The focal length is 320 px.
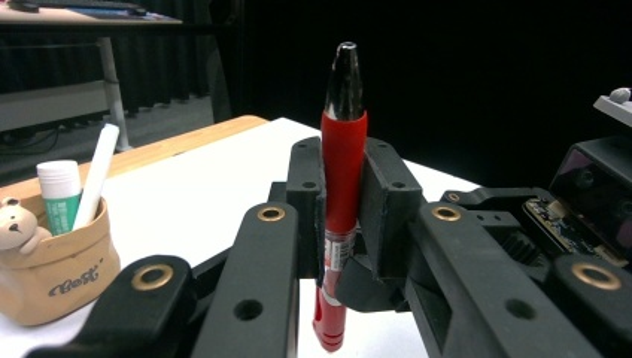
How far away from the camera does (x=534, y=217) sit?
0.472 ft

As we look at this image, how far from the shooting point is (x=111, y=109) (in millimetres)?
1681

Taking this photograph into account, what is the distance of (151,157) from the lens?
528 mm

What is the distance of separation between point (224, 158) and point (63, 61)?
1809 mm

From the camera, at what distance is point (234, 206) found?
0.413 m

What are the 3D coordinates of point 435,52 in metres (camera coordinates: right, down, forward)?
(0.347, -0.365, 0.931)

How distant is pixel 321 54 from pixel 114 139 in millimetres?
1048

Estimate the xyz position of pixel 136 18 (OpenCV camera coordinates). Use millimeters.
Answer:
(-676, -605, 1210)

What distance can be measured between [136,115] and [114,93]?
0.686 m

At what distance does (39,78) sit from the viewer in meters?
1.669

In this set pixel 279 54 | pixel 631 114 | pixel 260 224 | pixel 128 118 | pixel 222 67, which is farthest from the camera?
pixel 128 118

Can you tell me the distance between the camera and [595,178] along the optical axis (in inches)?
5.03

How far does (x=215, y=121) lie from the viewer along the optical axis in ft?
5.280

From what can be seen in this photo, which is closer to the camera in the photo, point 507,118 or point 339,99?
point 339,99

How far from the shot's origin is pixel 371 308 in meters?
0.115

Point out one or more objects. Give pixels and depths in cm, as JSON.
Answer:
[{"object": "red pen", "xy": [343, 140], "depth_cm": 9.4}, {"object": "glue stick", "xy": [60, 191], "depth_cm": 25.0}]

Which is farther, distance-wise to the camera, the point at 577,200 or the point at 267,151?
the point at 267,151

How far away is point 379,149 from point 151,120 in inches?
96.78
